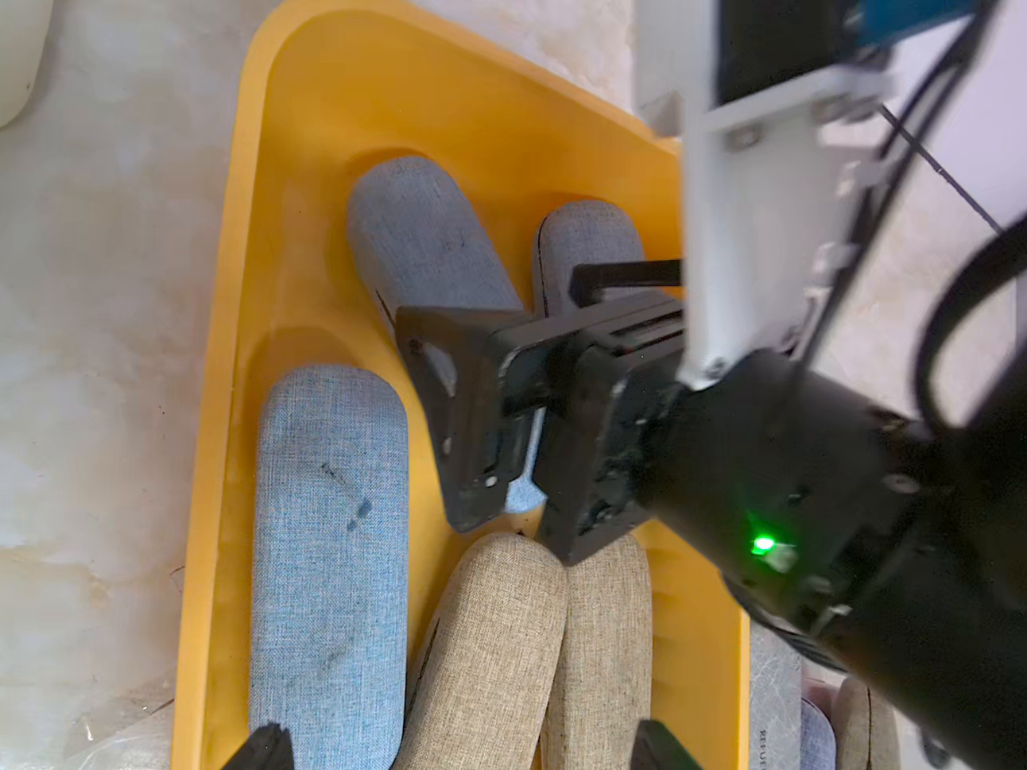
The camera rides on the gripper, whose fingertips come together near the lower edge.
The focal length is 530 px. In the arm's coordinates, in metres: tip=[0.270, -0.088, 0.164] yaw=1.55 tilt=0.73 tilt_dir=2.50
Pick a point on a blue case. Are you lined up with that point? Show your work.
Blue case: at (329, 577)
Where the gripper would land if it went straight down: (306, 638)
Offset right in the image ≈ 0.008 m
Offset up in the image ≈ 0.020 m
Image right, in the arm's axes = (cos(yaw), sin(yaw)) = (cos(1.55), sin(1.55)) = (0.021, 1.000)
Image up, in the arm's axes = (-sin(yaw), cos(yaw)) = (-1.000, 0.021)
Move = offset right · image right + offset up · image up = 0.008 · (0.021, 1.000) + 0.020 · (-1.000, 0.021) = (-0.020, 0.008) m
Goal = tip + move = (0.270, -0.088) + (-0.020, 0.008) = (0.250, -0.080) m
Length of the move = √((-0.020)² + 0.008²) = 0.022 m
Lined up (within 0.02 m)? 0.022 ≥ 0.02, so no
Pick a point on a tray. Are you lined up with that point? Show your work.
Tray: at (214, 493)
Where the gripper would land if it went straight down: (306, 638)
Offset right in the image ≈ -0.035 m
Offset up in the image ≈ 0.047 m
Image right, in the arm's axes = (cos(yaw), sin(yaw)) = (cos(1.55), sin(1.55)) = (0.021, 1.000)
Image up, in the arm's axes = (-sin(yaw), cos(yaw)) = (-1.000, 0.021)
Move = offset right · image right + offset up · image up = -0.035 · (0.021, 1.000) + 0.047 · (-1.000, 0.021) = (-0.048, -0.034) m
Goal = tip + move = (0.270, -0.088) + (-0.048, -0.034) = (0.222, -0.122) m
Length of the move = √((-0.048)² + (-0.034)²) = 0.059 m
Lined up (within 0.02 m)? 0.059 ≥ 0.02, so no
